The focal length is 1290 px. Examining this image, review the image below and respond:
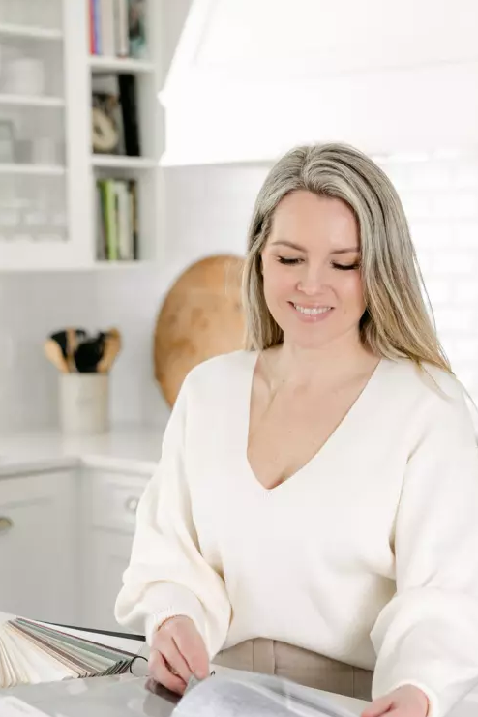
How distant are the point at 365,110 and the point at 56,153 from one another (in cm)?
133

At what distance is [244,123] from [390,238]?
157cm

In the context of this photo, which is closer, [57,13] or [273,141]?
[273,141]

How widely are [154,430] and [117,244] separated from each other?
25.4 inches

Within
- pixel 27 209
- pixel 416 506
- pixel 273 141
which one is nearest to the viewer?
pixel 416 506

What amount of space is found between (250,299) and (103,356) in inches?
95.1

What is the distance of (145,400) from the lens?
457cm

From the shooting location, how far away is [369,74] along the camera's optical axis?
304cm

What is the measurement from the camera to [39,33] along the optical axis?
397cm

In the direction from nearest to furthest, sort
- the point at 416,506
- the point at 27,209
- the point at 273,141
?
the point at 416,506
the point at 273,141
the point at 27,209

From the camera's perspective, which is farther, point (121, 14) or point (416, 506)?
point (121, 14)

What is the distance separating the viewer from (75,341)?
14.3 ft

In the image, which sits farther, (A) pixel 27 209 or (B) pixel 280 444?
(A) pixel 27 209

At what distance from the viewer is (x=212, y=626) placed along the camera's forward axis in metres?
1.80

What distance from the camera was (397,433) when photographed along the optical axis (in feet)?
5.75

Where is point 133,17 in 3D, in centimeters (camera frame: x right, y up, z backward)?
(-35, 113, -431)

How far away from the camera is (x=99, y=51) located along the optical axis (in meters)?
4.16

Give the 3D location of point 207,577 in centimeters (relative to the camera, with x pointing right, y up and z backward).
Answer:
(-4, -31, -183)

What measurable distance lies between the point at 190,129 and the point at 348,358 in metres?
1.67

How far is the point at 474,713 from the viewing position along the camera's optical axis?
2.99 metres

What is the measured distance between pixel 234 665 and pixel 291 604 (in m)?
0.13

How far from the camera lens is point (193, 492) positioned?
1867mm

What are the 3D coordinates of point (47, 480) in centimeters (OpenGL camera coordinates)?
(-56, -36, -379)
